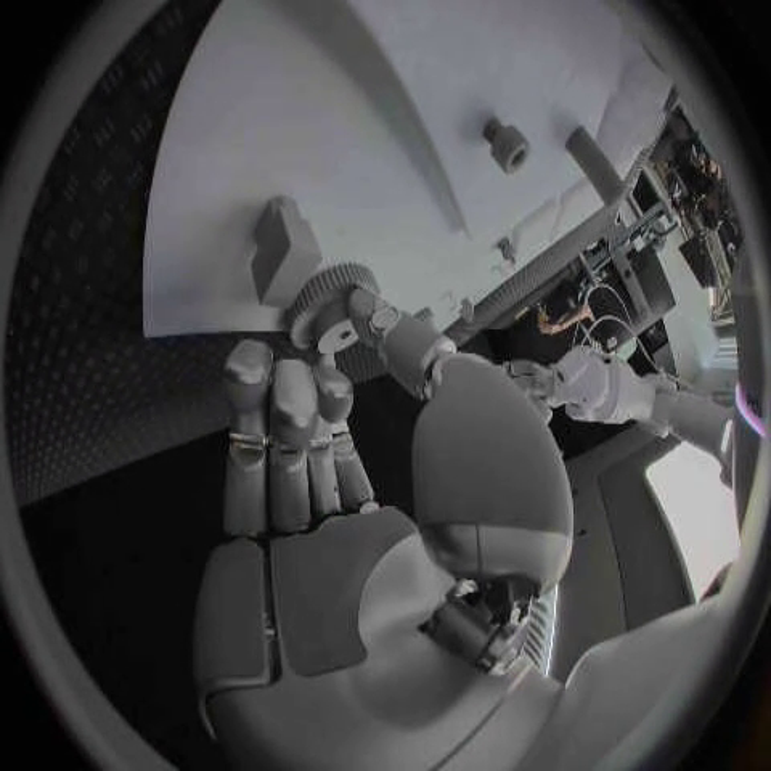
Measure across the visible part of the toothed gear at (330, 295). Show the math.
Physical size ≈ 5.0 cm
Endpoints: (290, 328), (366, 267)
Size in the image = √((366 - 290)² + (328 - 267)²) = 97 px
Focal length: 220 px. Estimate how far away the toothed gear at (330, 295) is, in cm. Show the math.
Distance = focal length × physical size / size in the image = 220 × 5.0 / 97 = 11.3 cm
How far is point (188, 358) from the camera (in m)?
0.10
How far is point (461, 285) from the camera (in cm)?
22.4
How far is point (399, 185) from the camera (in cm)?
7.9
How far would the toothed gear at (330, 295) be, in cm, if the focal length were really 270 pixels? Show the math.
Distance = focal length × physical size / size in the image = 270 × 5.0 / 97 = 13.9 cm
